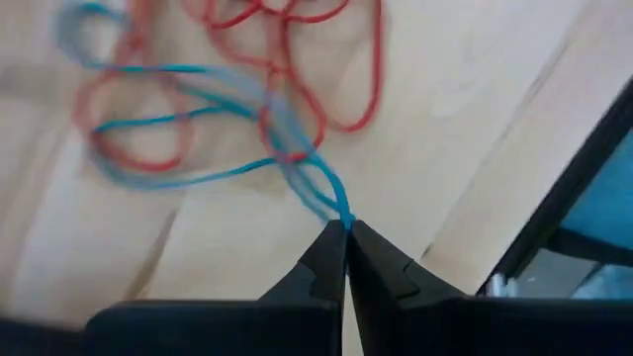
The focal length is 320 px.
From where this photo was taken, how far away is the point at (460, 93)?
about 0.150 m
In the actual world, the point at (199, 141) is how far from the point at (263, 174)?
about 0.031 m
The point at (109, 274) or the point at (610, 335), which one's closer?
the point at (610, 335)
